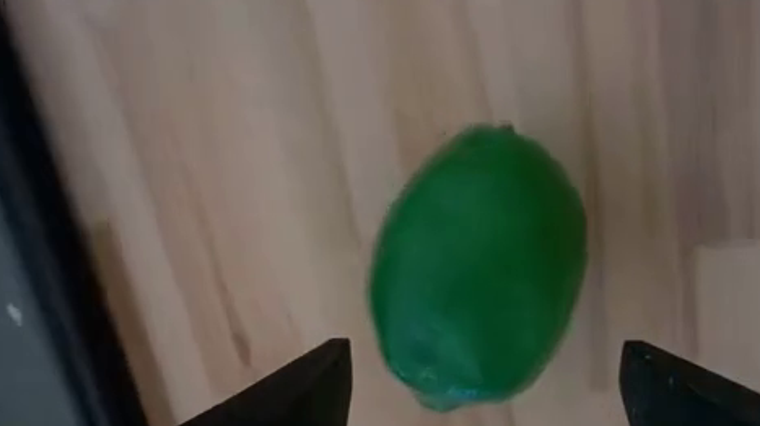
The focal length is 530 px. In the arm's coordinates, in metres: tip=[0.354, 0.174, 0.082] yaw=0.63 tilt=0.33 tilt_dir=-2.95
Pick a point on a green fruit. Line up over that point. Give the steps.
Green fruit: at (480, 256)
Spot straight below the gripper: (521, 327)
Gap right in the picture ≈ -0.011 m
Gap up in the picture ≈ 0.019 m
Picture right, in the arm's axes = (cos(yaw), sin(yaw)) = (cos(0.63), sin(0.63)) = (0.808, 0.589)
Picture up, in the arm's axes = (-sin(yaw), cos(yaw)) = (-0.589, 0.808)
Move = gap right × picture right + gap up × picture up = -0.011 × (0.808, 0.589) + 0.019 × (-0.589, 0.808) = (-0.020, 0.009) m
New position = tip + move = (0.354, 0.174) + (-0.020, 0.009) = (0.334, 0.183) m
Distance to move = √((-0.020)² + 0.009²) = 0.022 m
Lined up to begin with (within 0.02 m)? 0.022 ≥ 0.02, so no
